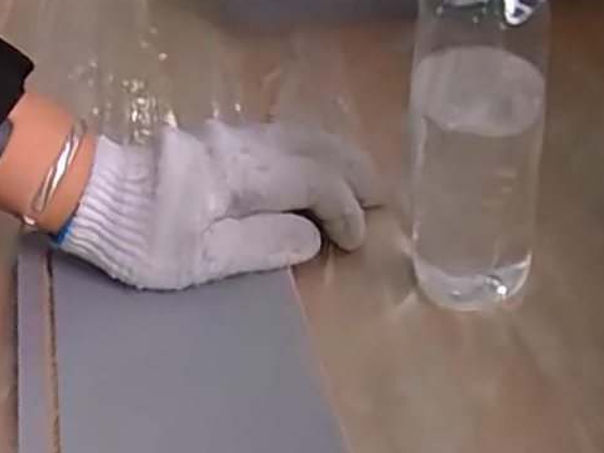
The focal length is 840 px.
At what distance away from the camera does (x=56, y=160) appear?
0.390 metres

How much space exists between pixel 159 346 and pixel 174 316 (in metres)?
0.016

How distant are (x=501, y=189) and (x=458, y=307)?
0.076m

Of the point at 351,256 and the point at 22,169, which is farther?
the point at 351,256

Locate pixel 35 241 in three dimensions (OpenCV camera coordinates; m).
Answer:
(-0.137, 0.008, 0.436)

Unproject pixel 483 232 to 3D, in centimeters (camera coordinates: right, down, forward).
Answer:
(8.4, 0.3, 38.9)

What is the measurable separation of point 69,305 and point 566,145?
274mm

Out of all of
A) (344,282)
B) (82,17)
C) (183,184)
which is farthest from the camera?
(82,17)

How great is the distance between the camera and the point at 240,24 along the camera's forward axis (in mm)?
581

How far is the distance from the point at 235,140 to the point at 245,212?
0.120 ft

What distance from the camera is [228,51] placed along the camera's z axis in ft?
1.822

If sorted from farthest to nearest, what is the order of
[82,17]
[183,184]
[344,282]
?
1. [82,17]
2. [344,282]
3. [183,184]

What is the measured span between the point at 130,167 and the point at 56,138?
3.7 cm

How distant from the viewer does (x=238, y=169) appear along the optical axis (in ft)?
1.267

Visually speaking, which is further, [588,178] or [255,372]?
[588,178]

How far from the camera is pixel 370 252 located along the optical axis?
427 millimetres

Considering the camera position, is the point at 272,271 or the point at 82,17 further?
the point at 82,17

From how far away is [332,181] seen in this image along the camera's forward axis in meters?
0.401

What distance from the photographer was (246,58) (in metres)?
0.541

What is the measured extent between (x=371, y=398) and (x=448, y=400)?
3.2 centimetres

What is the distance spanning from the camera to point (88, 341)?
41.5cm

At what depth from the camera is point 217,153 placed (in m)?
0.389

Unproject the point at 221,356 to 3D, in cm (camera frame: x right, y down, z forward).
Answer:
(-3.7, 5.9, 38.7)
